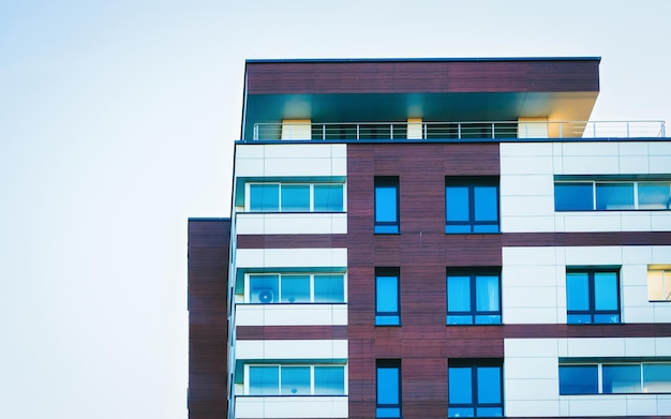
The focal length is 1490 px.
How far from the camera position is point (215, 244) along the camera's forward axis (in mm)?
73938

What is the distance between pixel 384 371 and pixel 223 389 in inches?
762

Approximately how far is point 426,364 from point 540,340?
4.37 metres

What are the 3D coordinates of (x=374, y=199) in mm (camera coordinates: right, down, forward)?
(1494, -368, 57094)

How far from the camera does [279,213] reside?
56750mm

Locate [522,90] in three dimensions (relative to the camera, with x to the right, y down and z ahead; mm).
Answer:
(7464, -4748, 59656)

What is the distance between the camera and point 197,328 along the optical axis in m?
74.1

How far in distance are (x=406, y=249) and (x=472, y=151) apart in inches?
179

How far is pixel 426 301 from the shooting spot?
184ft

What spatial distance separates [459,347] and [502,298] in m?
2.49

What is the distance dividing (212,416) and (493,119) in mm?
21719

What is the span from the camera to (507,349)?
55.4 meters

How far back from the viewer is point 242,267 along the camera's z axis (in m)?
56.2

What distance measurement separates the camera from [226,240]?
73625 millimetres

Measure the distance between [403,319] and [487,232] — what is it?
462 centimetres

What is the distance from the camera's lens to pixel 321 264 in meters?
56.2

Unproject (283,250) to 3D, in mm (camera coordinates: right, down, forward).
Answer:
(-1961, 1536, 56375)

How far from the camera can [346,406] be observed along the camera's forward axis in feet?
181
